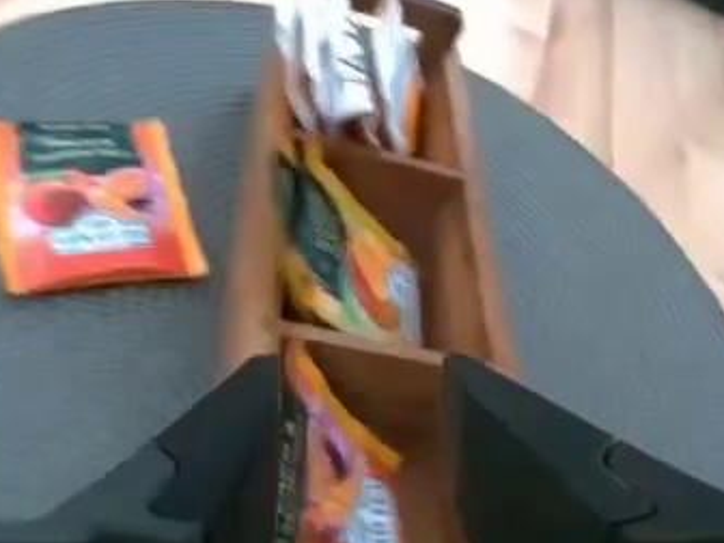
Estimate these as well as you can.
Along the tool axis, the orange sachet seen at x=332, y=522 sits beyond the tool tip by 4cm.
In my own camera frame, to point at the orange sachet seen at x=332, y=522 I have to go down.
